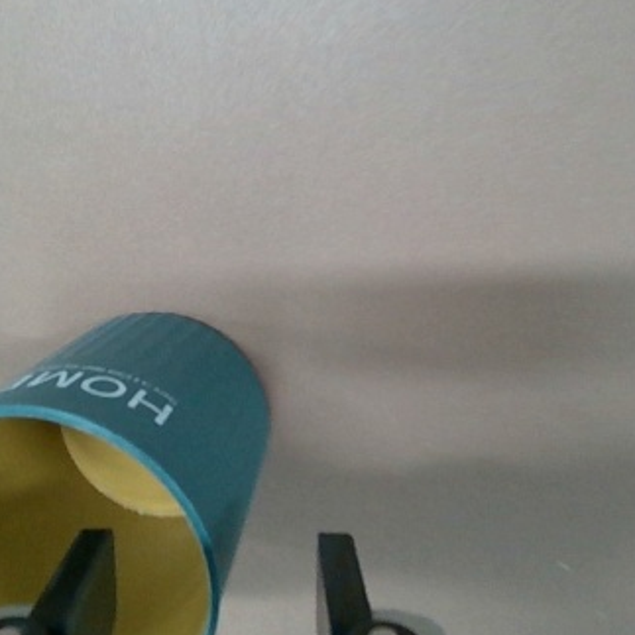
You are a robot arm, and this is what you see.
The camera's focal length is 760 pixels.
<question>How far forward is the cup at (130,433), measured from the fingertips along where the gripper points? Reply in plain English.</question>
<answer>0.6 cm in the pointing direction.</answer>
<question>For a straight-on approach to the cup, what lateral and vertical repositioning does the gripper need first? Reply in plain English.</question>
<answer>1.9 cm to the left and 3.0 cm up in the end effector's frame.</answer>
